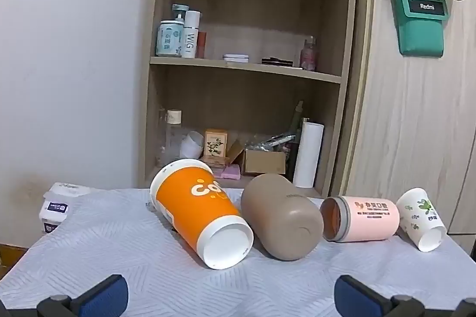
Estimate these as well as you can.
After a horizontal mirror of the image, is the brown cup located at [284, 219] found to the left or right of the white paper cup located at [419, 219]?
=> Right.
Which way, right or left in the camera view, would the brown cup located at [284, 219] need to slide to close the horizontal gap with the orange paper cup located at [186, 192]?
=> Left.
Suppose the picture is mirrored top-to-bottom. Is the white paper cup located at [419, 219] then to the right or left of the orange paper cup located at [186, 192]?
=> Right.
